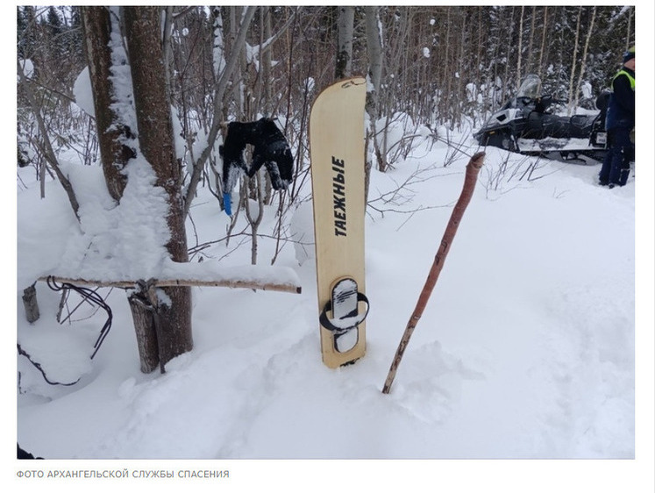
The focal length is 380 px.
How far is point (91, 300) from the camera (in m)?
1.650
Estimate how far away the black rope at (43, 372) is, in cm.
164.5
